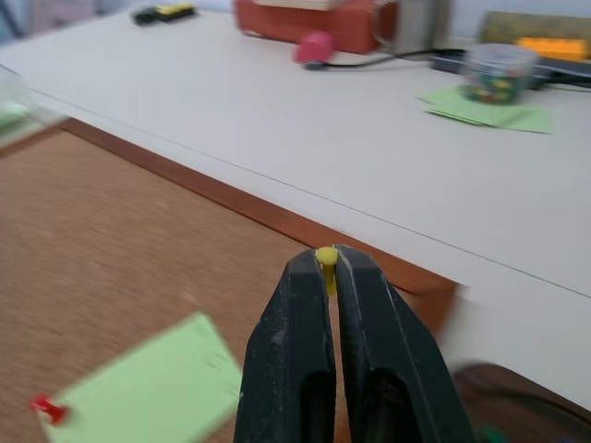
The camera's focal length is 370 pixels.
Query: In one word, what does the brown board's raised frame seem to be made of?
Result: Wood
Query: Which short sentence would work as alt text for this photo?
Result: A dark two-fingered gripper holds a small pin above a framed board on a table.
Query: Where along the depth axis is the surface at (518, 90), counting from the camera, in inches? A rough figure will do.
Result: Around 13 in.
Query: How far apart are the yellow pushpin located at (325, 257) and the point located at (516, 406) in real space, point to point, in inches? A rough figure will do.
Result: Around 4 in.
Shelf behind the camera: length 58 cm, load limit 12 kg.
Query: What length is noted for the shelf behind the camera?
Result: 58 cm
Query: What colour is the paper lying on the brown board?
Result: Light green
